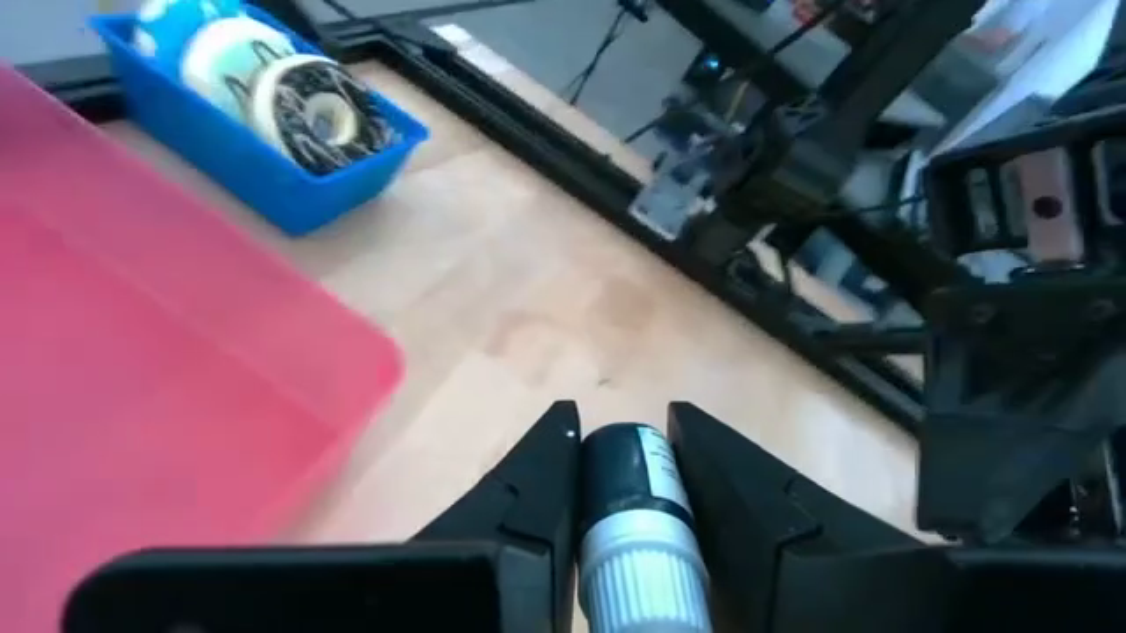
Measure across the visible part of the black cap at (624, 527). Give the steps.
Real size ≈ 1.5 cm
Endpoints: (581, 527), (694, 527)
Size in pixels = 694 - 581 = 113 px
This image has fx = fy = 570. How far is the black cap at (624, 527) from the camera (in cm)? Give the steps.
Depth = focal length · real size / size in pixels = 570 · 1.5 / 113 = 7.6 cm
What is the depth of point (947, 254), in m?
0.174
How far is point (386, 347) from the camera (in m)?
0.240
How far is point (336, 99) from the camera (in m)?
0.346
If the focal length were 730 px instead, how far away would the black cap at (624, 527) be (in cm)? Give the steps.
Depth = focal length · real size / size in pixels = 730 · 1.5 / 113 = 9.7 cm
